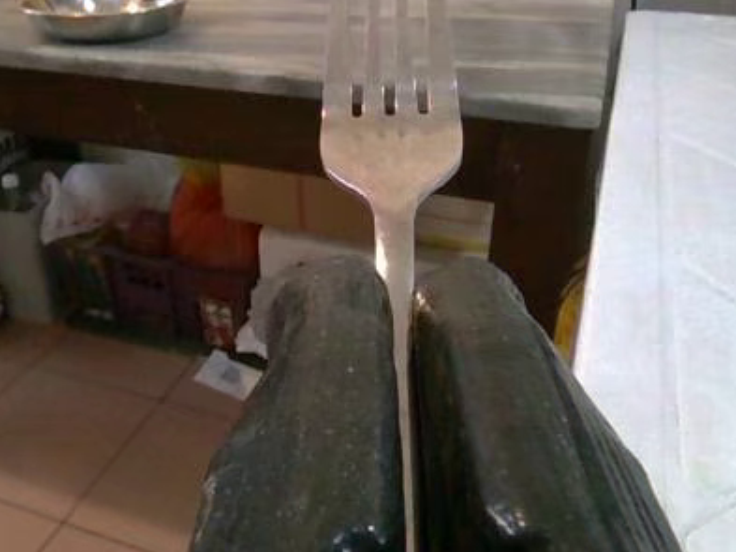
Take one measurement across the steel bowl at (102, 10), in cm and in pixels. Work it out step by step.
Real size ≈ 13.1 cm
Opposite edges: (29, 15), (184, 6)
Apparent size = √((184 − 29)² + (15 − 6)²) = 155 px
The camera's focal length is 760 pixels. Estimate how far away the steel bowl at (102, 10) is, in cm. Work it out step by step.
Depth = focal length × real size ÷ apparent size = 760 × 13.1 ÷ 155 = 64.2 cm
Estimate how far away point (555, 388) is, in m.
0.067
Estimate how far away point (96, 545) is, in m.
1.058
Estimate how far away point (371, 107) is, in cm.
12.9
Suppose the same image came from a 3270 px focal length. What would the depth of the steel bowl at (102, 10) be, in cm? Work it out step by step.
Depth = focal length × real size ÷ apparent size = 3270 × 13.1 ÷ 155 = 276.4 cm
